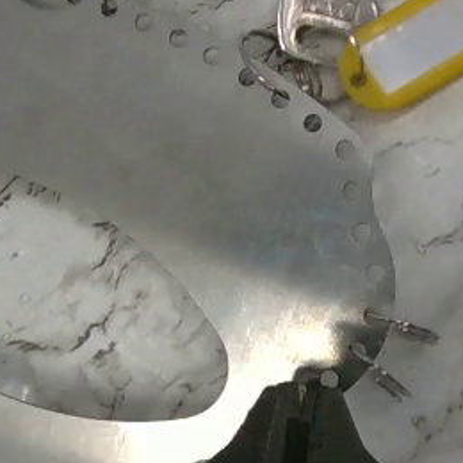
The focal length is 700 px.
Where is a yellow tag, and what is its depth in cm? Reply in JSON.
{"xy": [421, 47], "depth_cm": 17.2}
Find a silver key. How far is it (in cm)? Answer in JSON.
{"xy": [324, 2], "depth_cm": 17.5}
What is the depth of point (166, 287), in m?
0.18
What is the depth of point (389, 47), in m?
0.17
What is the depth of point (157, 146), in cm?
16.4
